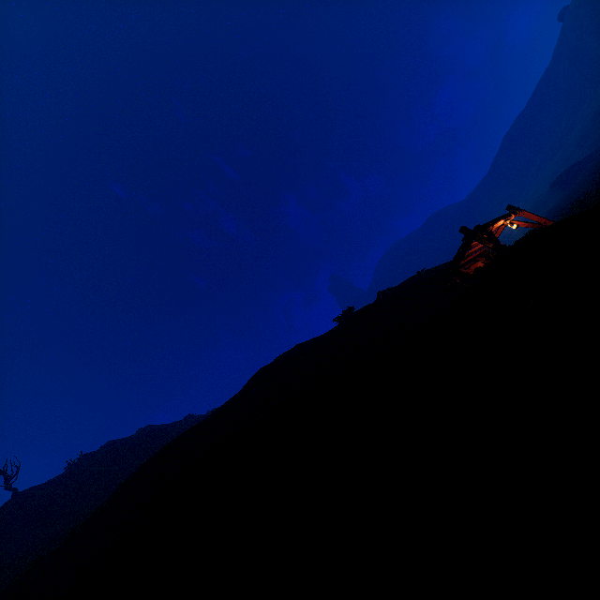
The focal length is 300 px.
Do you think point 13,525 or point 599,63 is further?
point 599,63

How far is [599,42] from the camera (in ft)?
197

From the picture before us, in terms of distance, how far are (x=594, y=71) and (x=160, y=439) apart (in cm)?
10360

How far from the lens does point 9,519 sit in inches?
918

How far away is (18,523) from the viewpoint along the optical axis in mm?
22844

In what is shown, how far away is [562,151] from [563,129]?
9.85 meters

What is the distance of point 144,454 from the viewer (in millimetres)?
28266

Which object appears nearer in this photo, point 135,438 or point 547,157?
point 135,438

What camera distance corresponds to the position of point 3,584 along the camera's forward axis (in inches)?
531

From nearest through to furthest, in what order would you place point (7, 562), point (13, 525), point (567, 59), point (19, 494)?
point (7, 562), point (13, 525), point (19, 494), point (567, 59)

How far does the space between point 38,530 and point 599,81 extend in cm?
10779

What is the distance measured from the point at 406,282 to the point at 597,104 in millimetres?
71613

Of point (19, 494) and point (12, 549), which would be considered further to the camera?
point (19, 494)

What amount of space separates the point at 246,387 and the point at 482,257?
42.3 ft

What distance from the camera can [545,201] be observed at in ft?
179

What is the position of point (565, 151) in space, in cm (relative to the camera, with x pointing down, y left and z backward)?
(-3185, -5698, -6431)

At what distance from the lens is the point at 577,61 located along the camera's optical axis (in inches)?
2665

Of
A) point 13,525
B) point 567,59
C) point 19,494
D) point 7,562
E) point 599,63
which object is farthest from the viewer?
point 567,59

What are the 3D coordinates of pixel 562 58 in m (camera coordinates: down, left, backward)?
(-59.09, -64.37, -73.44)

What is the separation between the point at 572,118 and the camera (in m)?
68.6

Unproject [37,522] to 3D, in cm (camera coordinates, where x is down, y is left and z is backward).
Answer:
(1649, 1941, -2222)

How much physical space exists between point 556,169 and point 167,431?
8568 centimetres

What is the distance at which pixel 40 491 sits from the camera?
25172mm
